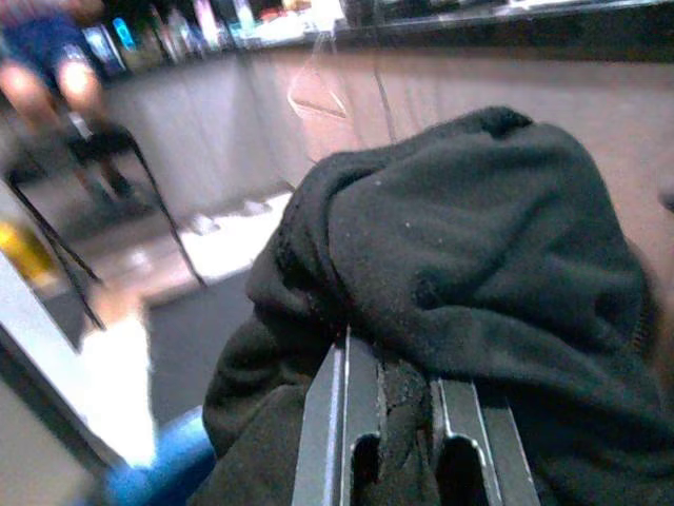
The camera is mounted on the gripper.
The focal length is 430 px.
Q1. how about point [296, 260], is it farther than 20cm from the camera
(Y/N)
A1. N.

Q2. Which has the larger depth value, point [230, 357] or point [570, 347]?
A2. point [230, 357]

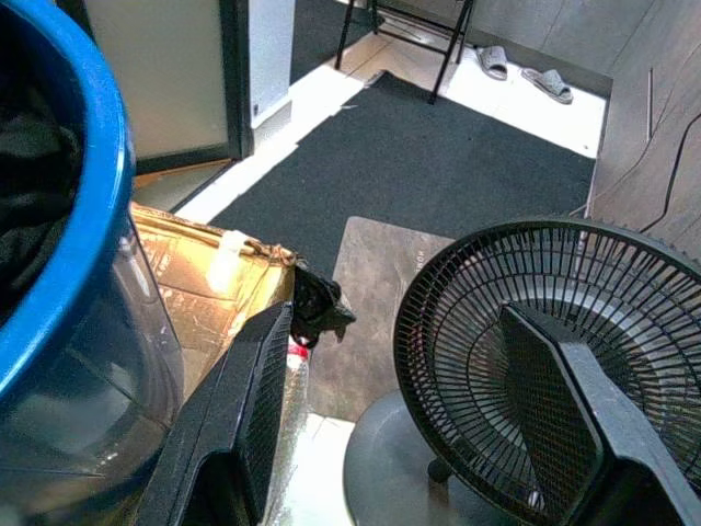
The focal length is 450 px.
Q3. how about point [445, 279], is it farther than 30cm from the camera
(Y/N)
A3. Y.

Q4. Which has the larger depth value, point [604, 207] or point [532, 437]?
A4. point [604, 207]

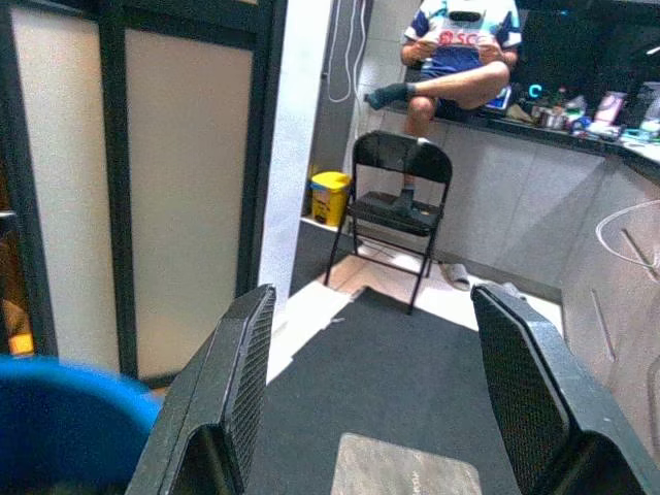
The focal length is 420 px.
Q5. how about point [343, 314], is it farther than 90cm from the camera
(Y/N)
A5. Y.

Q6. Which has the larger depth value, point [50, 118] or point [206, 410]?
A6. point [50, 118]

